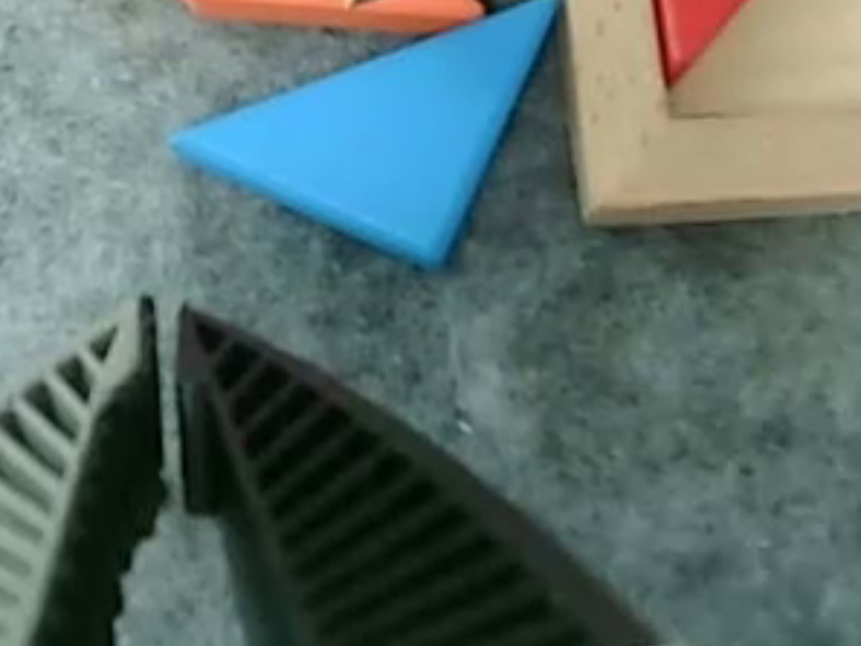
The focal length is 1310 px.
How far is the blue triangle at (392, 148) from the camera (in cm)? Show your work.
True size: about 2.5 cm
Endpoints: (359, 61), (436, 264)
Apparent size = sqrt((436 - 359)^2 + (264 - 61)^2) = 217 px
Distance from the camera = focal length * true size / apparent size = 1310 * 2.5 / 217 = 15.1 cm
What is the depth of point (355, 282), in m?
0.153
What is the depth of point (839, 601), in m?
0.140
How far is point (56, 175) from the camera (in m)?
0.160
